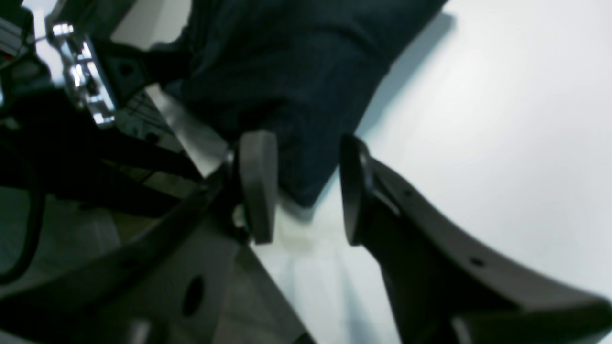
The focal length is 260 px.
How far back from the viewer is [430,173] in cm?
16.4

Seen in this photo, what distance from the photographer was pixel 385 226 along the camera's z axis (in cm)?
8.2

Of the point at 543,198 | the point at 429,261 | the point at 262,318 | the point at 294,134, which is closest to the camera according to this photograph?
the point at 429,261

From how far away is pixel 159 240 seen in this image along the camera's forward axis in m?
0.062

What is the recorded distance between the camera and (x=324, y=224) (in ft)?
0.614

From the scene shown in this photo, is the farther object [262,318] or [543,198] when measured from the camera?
[262,318]

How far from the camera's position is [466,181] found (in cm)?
15.2

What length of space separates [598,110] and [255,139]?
0.177 m

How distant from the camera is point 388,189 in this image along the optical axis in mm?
81

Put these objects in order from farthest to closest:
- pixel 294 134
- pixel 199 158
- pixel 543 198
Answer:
pixel 199 158 > pixel 294 134 > pixel 543 198

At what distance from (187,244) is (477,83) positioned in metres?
0.188

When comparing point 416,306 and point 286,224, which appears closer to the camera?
point 416,306

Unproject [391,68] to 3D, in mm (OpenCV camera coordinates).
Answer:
(64, -79, 199)

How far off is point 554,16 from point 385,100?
11.0 centimetres

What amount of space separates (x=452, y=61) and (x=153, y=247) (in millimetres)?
202

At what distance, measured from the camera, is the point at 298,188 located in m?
0.192

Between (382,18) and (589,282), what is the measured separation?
0.181m

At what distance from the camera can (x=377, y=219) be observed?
0.283 feet

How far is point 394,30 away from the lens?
17.8 centimetres

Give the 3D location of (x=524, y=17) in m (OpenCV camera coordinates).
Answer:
(0.140, -0.100, 0.167)

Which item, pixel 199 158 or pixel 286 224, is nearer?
pixel 286 224

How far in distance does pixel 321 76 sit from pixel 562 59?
0.465 ft

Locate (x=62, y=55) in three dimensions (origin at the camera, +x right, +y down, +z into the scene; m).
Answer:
(-0.185, -0.089, 0.195)
